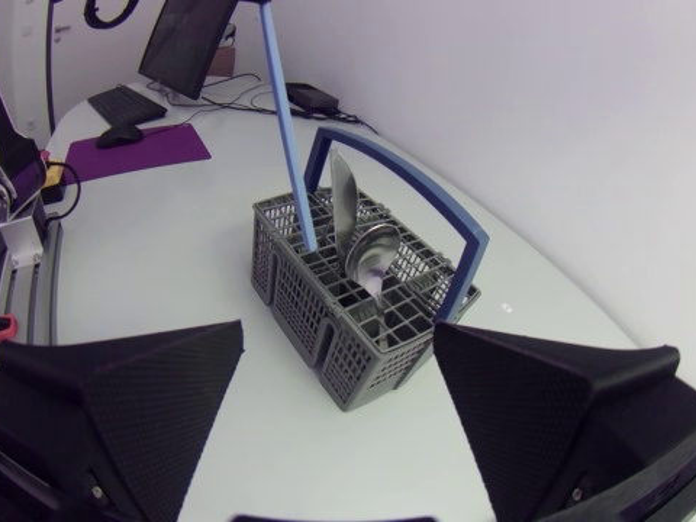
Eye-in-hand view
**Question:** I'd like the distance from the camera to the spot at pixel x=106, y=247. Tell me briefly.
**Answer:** It's roughly 0.391 m from the lens.

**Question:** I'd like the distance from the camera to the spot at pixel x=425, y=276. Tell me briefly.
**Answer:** It's roughly 0.317 m from the lens.

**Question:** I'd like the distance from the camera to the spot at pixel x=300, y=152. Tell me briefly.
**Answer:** It's roughly 0.769 m from the lens.

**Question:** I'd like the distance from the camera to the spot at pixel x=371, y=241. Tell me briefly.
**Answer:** It's roughly 0.208 m from the lens.

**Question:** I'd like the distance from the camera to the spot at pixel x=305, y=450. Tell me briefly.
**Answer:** It's roughly 0.274 m from the lens.

